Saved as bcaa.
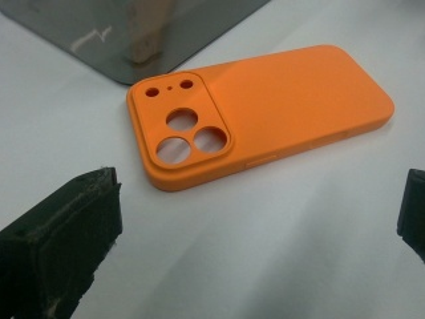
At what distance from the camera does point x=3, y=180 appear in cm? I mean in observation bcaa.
15.5 cm
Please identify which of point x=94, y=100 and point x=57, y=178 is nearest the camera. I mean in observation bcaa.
Point x=57, y=178
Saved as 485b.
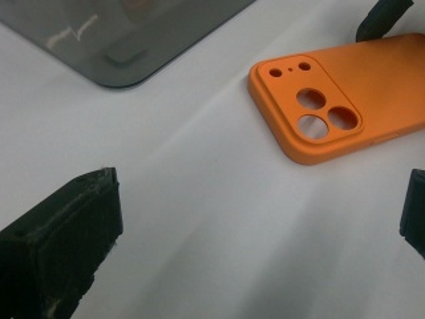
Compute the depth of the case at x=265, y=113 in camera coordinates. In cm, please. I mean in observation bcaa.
16.5 cm
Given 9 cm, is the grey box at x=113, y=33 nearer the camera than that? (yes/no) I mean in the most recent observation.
No
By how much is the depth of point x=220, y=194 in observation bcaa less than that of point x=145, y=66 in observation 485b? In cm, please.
4.1 cm
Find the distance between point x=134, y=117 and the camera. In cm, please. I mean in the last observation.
17.1 cm
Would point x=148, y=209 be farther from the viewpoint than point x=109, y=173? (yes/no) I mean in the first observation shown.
Yes
